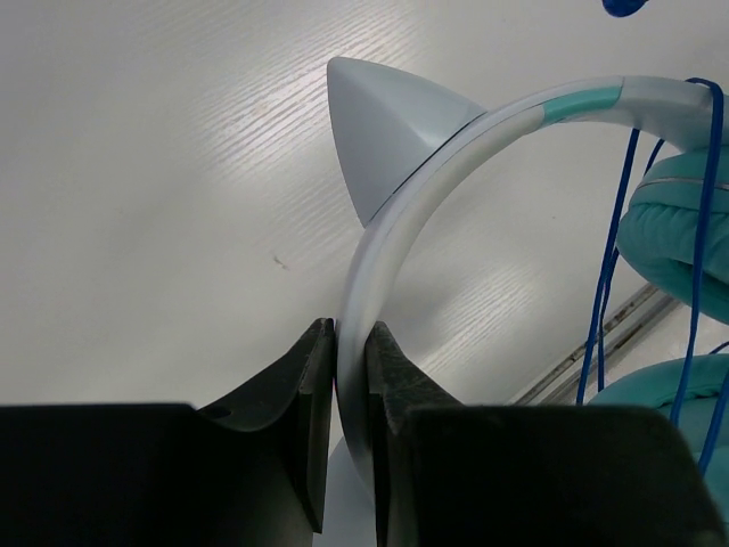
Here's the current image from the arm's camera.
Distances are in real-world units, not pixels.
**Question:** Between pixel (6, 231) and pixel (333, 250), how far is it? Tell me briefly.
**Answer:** The distance from pixel (333, 250) to pixel (6, 231) is 20 centimetres.

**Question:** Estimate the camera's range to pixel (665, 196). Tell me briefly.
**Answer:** Pixel (665, 196) is at a depth of 13 centimetres.

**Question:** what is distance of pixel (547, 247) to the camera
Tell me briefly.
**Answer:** The camera's distance to pixel (547, 247) comes out to 35 centimetres.

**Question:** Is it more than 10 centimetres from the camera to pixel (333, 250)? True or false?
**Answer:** True

